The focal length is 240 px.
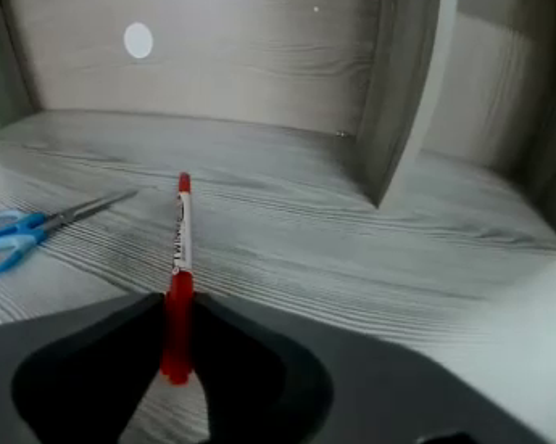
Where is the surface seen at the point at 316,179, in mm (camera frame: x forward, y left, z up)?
(232, -36, 38)

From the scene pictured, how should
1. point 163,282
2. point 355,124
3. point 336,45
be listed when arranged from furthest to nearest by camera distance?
1. point 355,124
2. point 336,45
3. point 163,282

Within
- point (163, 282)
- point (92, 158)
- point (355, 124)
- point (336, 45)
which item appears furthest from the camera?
point (355, 124)

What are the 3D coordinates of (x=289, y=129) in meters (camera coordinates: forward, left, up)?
(0.301, -0.018, 0.114)

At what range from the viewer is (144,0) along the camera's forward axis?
0.19 metres

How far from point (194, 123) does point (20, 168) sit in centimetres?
23.6

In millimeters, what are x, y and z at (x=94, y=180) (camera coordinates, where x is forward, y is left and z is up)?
(181, 169, 34)

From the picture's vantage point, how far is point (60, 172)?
7.07 inches

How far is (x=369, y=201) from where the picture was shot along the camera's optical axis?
0.22 meters

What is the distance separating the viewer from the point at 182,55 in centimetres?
24.5

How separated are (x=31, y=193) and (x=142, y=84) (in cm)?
22.4

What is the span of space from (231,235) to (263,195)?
5.2cm

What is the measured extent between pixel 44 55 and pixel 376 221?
1.775ft

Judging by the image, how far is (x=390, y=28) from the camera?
0.610 ft

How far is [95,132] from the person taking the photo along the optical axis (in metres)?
0.25

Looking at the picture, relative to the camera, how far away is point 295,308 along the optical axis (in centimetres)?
14.2

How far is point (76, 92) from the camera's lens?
278 mm

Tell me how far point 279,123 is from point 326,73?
83 mm

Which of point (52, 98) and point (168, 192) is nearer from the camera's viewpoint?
point (168, 192)

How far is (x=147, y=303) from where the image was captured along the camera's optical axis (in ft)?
0.30

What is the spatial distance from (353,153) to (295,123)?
8.1 cm

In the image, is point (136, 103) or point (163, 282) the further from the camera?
point (136, 103)

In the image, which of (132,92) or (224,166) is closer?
(224,166)
